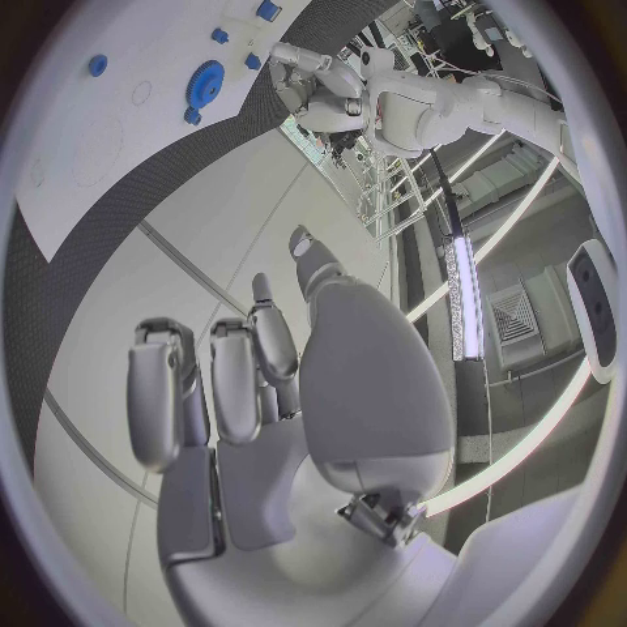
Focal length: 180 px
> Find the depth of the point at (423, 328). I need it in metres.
I'd estimate 2.178 metres.
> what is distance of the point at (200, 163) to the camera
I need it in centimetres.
The depth is 28.3 centimetres.
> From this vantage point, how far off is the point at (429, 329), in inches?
About 83.3 inches.
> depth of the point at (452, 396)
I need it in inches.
Approximately 61.1 inches.
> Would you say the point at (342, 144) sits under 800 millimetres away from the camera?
no
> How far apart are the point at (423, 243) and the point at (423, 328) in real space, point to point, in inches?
48.2 inches or so.
